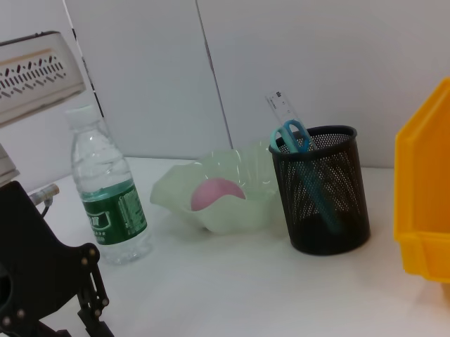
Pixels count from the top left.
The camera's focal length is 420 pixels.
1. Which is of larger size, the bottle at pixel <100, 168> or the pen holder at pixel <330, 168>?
the bottle
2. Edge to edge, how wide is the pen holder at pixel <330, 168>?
7.7 cm
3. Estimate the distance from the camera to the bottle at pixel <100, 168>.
45.7 cm
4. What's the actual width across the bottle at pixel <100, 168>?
5.8 cm
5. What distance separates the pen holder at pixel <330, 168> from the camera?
37.9 cm
